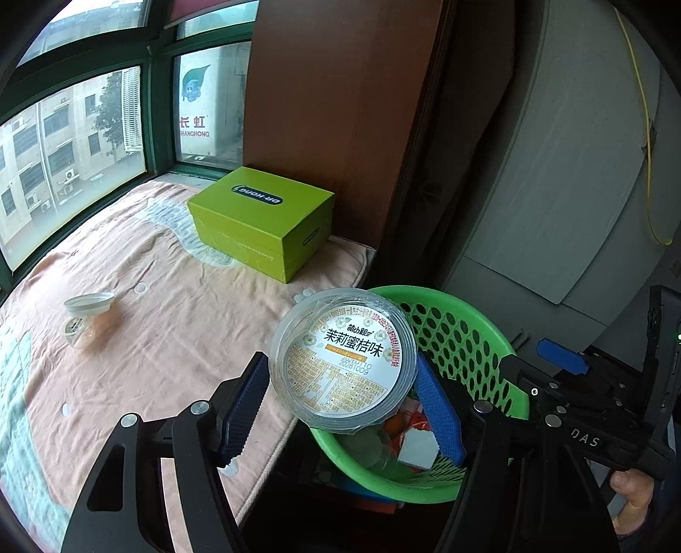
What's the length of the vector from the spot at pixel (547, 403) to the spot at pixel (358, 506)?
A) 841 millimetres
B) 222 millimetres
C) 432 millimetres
C
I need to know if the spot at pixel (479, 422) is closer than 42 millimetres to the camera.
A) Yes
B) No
B
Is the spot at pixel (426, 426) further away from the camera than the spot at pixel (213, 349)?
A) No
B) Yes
B
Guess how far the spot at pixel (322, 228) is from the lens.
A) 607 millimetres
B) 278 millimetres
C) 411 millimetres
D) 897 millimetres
C
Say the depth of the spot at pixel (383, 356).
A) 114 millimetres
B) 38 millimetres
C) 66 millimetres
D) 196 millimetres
A
